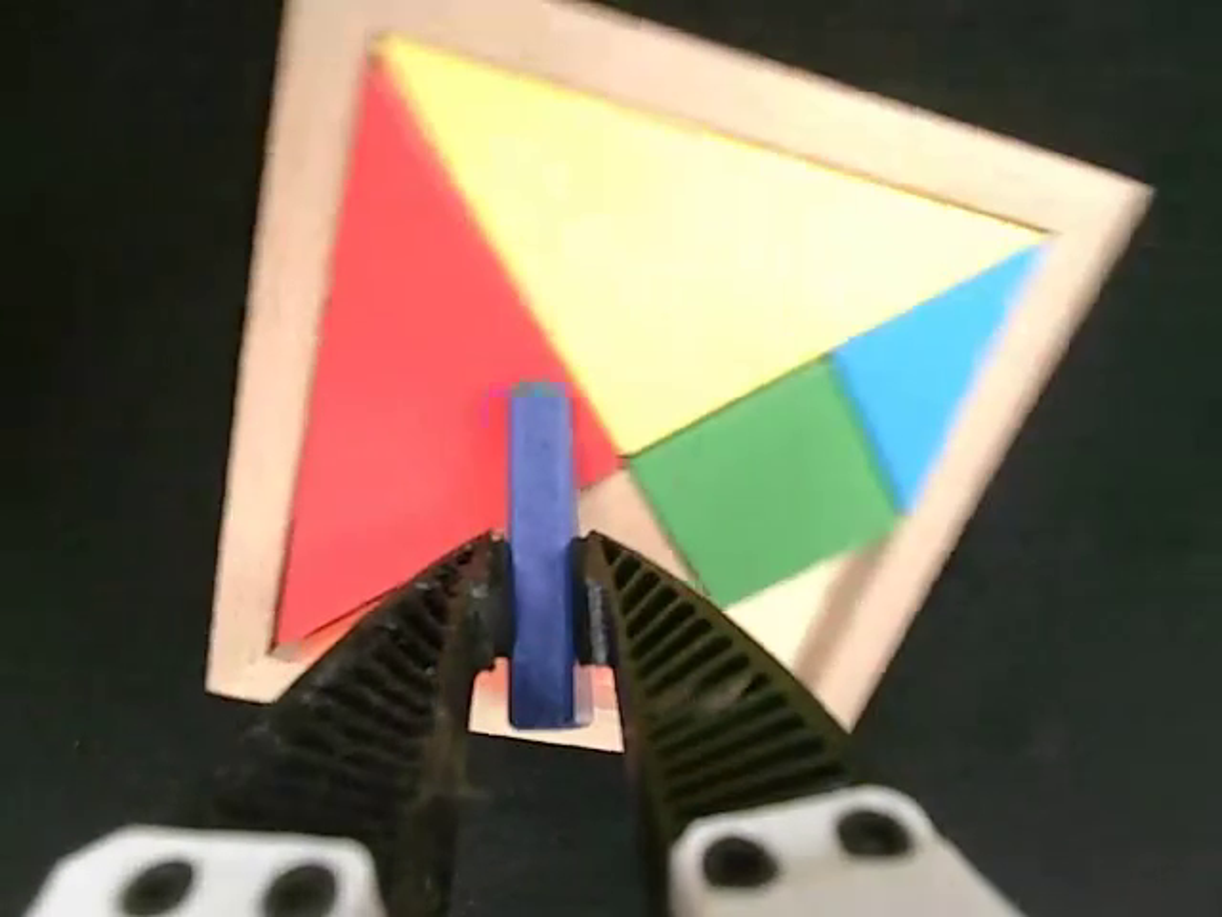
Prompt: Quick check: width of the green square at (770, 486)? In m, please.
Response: 0.038 m.

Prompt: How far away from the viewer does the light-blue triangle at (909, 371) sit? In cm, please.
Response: 14.6 cm.

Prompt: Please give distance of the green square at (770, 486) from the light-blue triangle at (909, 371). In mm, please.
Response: 30 mm.

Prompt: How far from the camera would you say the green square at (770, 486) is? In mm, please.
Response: 152 mm.

